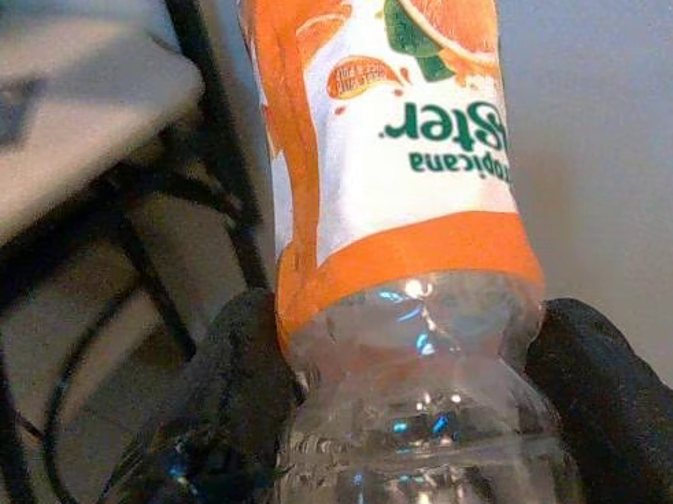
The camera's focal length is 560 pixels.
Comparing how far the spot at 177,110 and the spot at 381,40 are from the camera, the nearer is the spot at 381,40.
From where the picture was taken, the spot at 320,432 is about 69 mm away.
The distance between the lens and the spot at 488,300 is 71 mm.
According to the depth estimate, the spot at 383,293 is 69 mm from the camera.
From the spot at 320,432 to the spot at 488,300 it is 27 mm.
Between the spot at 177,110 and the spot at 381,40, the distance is 421 mm.
